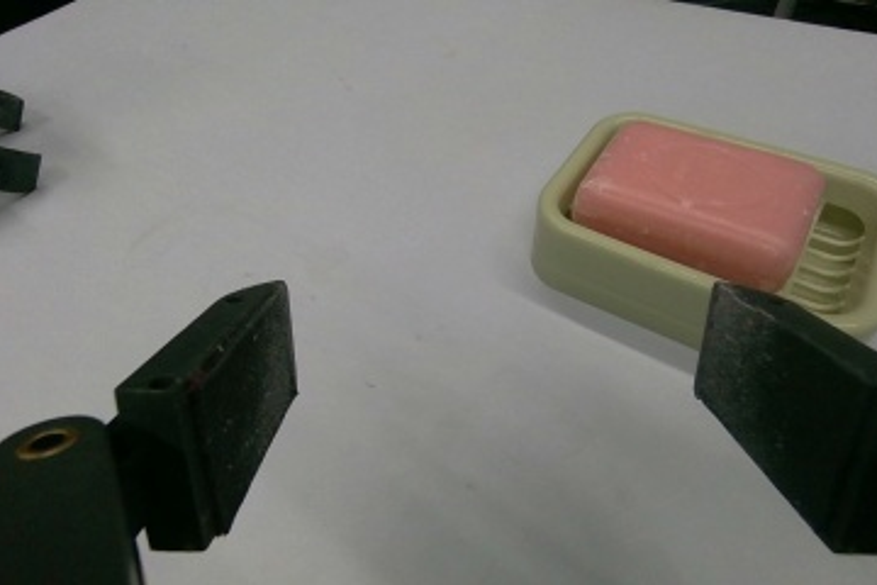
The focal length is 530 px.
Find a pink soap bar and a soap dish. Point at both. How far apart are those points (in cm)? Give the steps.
Pink soap bar: pixel (710, 201), depth ≈ 18.3 cm
Soap dish: pixel (649, 288), depth ≈ 19.1 cm
Offset in the image plane ≈ 3.5 cm
Depth offset = 19.1 − 18.3 = 0.8 cm
Straight-line distance = √(offset in the image plane² + depth offset²) = √(3.5² + 0.8²) = 3.6 cm
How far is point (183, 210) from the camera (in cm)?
27.8
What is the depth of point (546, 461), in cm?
17.9
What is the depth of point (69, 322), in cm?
23.9
